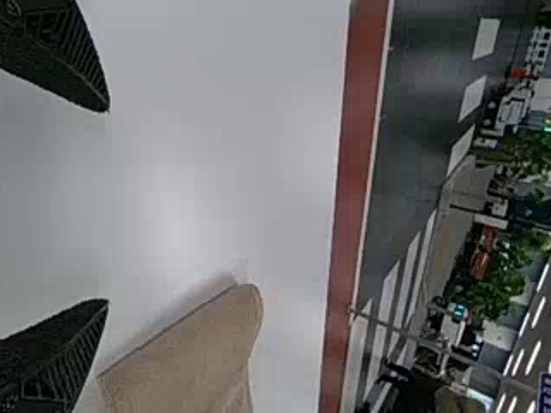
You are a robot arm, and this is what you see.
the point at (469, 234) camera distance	11.6 metres
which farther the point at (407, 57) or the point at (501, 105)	the point at (501, 105)
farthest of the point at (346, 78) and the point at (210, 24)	the point at (346, 78)
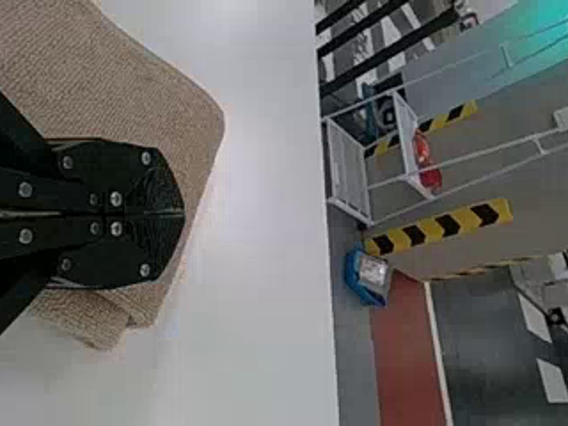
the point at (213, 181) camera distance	0.3 metres
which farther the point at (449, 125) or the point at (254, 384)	the point at (449, 125)
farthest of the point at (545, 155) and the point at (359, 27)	the point at (359, 27)
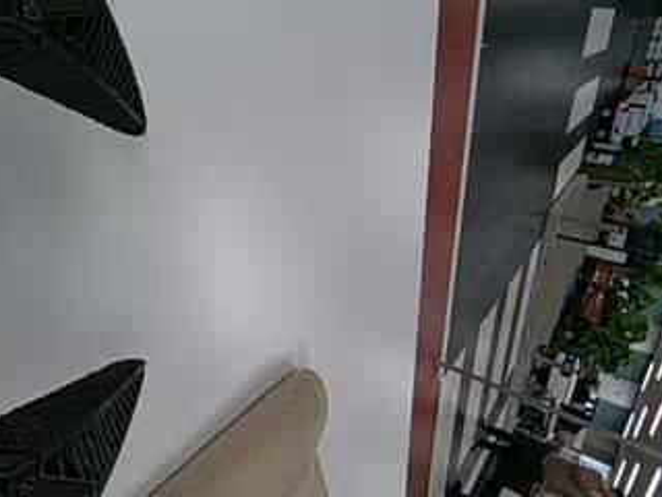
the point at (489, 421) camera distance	6.3 metres
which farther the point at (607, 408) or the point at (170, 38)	the point at (607, 408)
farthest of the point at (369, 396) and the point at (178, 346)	the point at (369, 396)
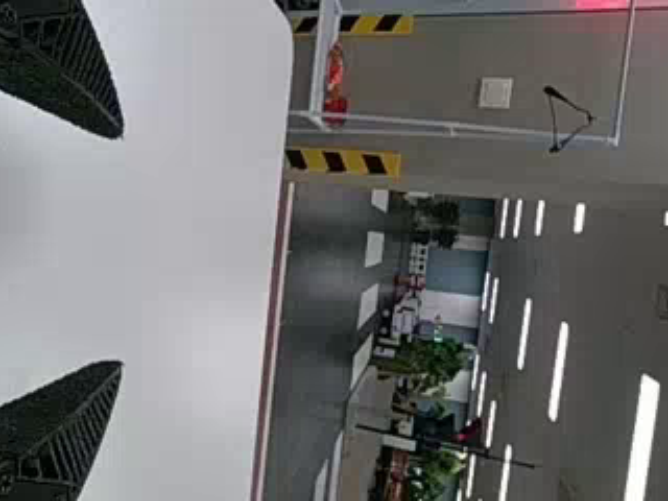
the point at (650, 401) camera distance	3.6 metres
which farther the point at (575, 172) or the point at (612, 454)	the point at (612, 454)
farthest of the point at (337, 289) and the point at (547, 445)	the point at (547, 445)
